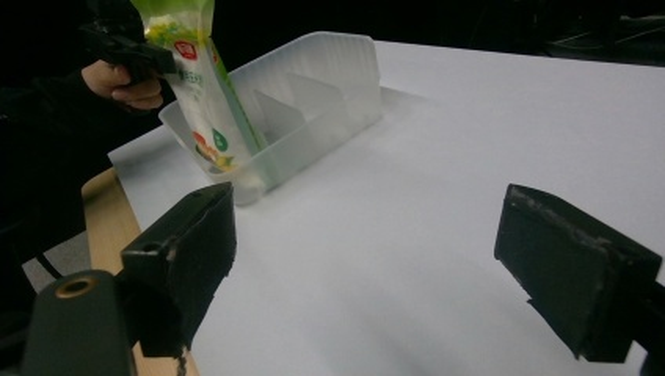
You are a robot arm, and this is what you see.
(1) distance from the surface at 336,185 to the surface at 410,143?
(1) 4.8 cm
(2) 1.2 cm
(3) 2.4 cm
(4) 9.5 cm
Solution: 4
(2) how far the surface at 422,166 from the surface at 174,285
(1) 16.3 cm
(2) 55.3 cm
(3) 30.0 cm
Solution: 3
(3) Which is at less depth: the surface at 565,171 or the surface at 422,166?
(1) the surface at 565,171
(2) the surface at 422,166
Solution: 1
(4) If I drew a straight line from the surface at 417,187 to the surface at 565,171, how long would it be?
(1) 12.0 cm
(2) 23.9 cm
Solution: 1
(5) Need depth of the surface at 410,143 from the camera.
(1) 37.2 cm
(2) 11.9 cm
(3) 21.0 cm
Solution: 1
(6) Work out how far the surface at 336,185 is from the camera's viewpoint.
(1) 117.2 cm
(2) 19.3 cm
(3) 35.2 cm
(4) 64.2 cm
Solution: 3
